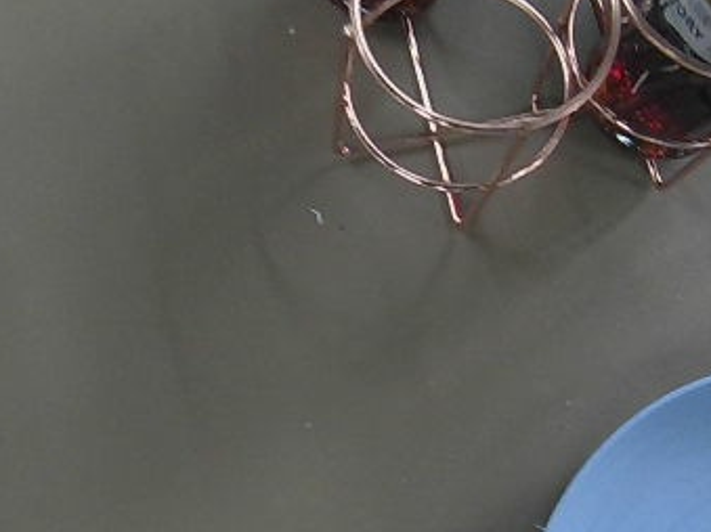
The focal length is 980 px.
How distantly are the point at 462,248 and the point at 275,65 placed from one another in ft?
0.371

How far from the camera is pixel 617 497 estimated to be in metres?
0.374

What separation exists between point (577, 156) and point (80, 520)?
0.251 metres

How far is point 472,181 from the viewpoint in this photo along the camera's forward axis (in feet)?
1.359

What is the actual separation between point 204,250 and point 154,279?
23 mm

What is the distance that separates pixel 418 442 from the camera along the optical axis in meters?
0.387

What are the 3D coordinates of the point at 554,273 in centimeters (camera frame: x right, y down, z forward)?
(8.3, 0.3, 40.7)

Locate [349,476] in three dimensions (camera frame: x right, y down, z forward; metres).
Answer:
(-0.002, 0.082, 0.381)

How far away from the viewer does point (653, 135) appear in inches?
14.89

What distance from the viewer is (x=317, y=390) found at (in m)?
0.389

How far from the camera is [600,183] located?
0.418 metres

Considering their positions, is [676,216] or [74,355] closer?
[74,355]

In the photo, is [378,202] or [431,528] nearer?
[431,528]

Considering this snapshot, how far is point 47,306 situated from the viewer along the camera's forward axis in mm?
390

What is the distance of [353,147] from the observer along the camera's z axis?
41.4 cm

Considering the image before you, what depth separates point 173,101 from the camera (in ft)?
1.361

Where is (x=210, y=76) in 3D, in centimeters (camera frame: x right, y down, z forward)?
(-6.2, -8.2, 41.9)

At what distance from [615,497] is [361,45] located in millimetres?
198

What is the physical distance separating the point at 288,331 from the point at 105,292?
7.5 centimetres

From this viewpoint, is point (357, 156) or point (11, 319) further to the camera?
point (357, 156)

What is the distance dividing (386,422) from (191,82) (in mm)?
166
